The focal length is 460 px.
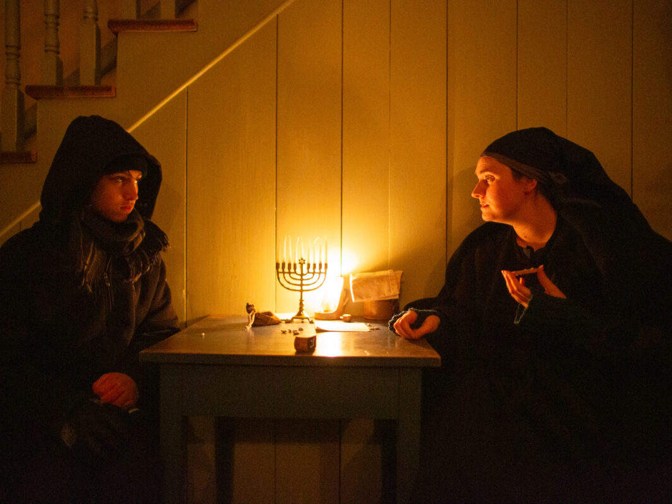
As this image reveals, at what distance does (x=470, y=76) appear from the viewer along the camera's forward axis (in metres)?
1.94

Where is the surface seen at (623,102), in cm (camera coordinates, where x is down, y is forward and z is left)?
(-63, 190, -121)

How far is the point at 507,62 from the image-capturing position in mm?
1938

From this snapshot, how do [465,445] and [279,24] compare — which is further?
[279,24]

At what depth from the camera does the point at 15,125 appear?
1.97 m

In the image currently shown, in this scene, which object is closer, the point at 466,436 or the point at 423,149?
the point at 466,436

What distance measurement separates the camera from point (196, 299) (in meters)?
1.99

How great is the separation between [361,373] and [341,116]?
1.14 meters

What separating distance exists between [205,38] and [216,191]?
656mm

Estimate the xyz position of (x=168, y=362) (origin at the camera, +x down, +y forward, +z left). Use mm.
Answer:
(315, 1304, 477)

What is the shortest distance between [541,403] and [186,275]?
146cm

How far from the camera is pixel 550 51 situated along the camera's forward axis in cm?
192

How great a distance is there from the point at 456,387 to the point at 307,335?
580 millimetres

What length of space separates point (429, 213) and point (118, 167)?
3.98 feet

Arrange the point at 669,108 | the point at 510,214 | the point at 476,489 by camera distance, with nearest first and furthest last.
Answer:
the point at 476,489 → the point at 510,214 → the point at 669,108

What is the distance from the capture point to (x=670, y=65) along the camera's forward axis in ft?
6.19

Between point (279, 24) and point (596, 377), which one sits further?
point (279, 24)

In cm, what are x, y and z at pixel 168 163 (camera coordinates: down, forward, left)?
(-38, 197, 72)

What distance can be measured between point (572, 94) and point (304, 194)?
122 cm

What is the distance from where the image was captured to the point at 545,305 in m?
1.29

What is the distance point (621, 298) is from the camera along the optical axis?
4.33 ft

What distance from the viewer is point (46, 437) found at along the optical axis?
129cm

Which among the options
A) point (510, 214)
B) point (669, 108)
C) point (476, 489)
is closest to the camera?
point (476, 489)
